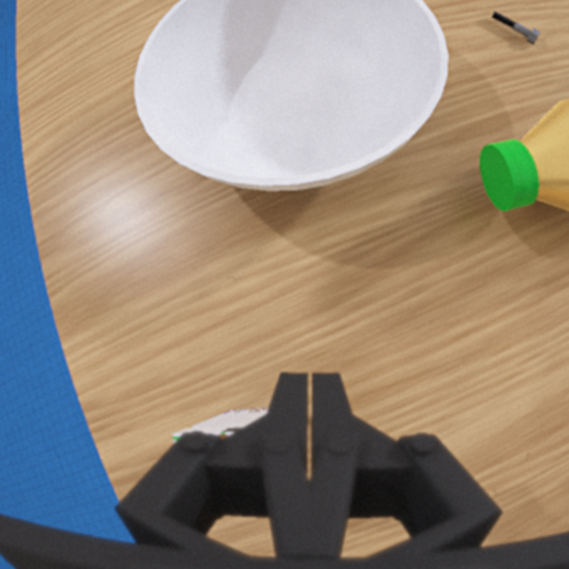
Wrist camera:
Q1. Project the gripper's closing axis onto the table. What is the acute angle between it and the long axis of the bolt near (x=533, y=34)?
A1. 33 degrees.

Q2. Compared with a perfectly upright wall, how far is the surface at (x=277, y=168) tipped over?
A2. 50 degrees.

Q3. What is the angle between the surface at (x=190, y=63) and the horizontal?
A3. 55 degrees.

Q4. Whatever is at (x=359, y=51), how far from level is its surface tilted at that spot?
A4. 38 degrees.

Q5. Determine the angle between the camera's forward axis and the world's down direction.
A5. 13 degrees.

